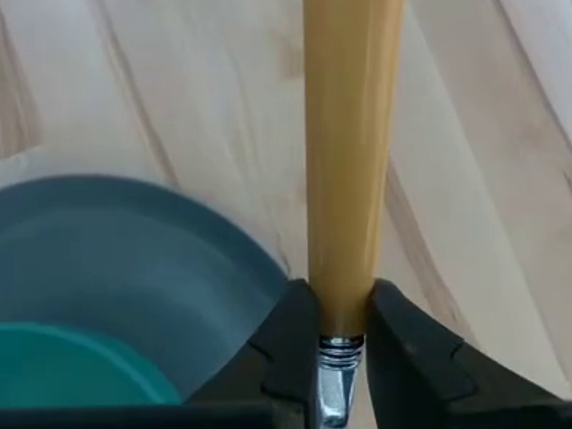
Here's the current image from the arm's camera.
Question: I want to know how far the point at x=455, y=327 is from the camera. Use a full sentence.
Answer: From where the picture was taken, the point at x=455, y=327 is about 26 cm away.

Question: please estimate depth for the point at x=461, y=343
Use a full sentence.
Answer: In camera coordinates, the point at x=461, y=343 has a depth of 8 cm.

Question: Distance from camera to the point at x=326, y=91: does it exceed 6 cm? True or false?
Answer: true

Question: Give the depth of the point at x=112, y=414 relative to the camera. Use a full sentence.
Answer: Seen from the camera, the point at x=112, y=414 lies at a depth of 4 cm.

